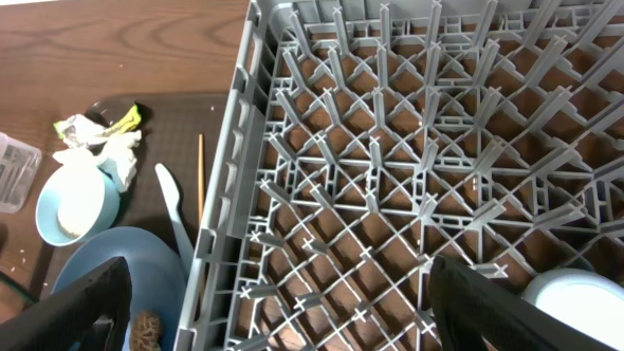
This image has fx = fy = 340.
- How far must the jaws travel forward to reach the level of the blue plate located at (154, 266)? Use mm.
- approximately 277 millimeters
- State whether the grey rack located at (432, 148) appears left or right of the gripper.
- right
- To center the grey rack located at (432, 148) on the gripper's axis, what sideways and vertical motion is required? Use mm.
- right 139 millimeters and down 54 millimeters
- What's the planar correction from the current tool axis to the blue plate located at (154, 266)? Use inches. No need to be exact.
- left 7 inches and down 10 inches
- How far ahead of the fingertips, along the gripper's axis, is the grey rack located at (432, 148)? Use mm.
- approximately 226 millimeters
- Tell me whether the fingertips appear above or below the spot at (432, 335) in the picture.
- above
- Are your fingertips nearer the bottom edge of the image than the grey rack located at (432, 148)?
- yes
